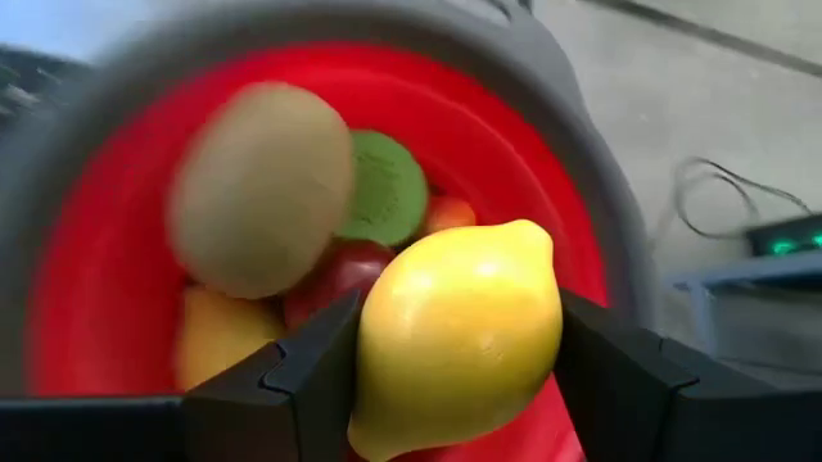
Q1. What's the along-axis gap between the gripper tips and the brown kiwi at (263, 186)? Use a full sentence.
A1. The axial distance from the jaws to the brown kiwi at (263, 186) is 2.2 cm.

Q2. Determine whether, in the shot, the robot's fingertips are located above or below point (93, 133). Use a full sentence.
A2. The robot's fingertips appear below point (93, 133) in the shot.

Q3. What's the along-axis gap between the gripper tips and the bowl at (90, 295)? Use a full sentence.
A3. The axial distance from the jaws to the bowl at (90, 295) is 0.9 cm.

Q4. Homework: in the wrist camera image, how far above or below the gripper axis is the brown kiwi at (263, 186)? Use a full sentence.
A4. To bring the jaws onto the brown kiwi at (263, 186) vertically in the wrist view, the gripper should travel 2.5 cm up.

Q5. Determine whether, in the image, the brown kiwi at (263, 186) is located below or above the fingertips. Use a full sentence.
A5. The brown kiwi at (263, 186) appears above the fingertips in the image.

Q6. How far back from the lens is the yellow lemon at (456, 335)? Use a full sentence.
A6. The yellow lemon at (456, 335) sits 8.1 cm from the camera.

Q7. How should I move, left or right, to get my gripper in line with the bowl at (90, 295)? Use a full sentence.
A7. Aligning the TCP with the bowl at (90, 295) requires a shift to the left.

